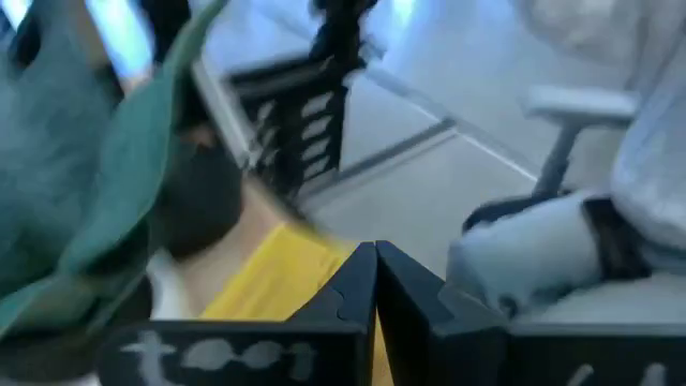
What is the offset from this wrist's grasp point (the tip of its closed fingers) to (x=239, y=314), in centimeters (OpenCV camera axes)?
(-7.5, 5.3, 10.3)

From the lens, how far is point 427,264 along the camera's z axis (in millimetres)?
1257

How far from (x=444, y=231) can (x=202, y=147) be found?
3.826 feet

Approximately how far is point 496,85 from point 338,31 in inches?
83.79

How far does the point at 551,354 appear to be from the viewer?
0.120ft

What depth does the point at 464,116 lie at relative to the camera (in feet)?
6.619

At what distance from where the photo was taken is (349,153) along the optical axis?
171.4 centimetres

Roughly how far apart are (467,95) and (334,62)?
188.8cm

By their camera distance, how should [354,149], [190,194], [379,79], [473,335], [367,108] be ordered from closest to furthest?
[473,335], [190,194], [354,149], [367,108], [379,79]

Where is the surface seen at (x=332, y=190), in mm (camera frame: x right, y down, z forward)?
(-55, -28, 1520)

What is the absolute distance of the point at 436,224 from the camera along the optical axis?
4.605ft

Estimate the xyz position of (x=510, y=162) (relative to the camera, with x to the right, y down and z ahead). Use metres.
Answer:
(0.827, -0.172, 1.731)

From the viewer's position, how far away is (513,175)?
5.462ft

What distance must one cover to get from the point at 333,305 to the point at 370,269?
1.9cm

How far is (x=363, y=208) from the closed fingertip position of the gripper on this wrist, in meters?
1.339

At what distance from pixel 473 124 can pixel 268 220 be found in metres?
1.856

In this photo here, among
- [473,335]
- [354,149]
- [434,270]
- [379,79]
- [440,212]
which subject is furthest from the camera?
[379,79]

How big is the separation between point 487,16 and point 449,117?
1.903m

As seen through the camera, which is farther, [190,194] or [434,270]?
[434,270]

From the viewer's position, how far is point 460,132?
1.902 m

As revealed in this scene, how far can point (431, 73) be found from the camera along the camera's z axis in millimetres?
2408

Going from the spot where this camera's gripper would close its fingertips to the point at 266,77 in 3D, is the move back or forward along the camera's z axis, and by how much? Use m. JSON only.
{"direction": "forward", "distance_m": 0.397}

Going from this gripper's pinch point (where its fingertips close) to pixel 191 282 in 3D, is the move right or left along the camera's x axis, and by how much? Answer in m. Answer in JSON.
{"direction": "left", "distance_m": 0.136}

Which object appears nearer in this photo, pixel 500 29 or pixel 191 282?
pixel 191 282

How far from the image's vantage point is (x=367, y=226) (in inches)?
54.25

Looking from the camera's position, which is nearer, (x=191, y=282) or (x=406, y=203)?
(x=191, y=282)

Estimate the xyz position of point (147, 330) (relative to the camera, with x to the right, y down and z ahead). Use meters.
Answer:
(-0.020, 0.014, 0.035)
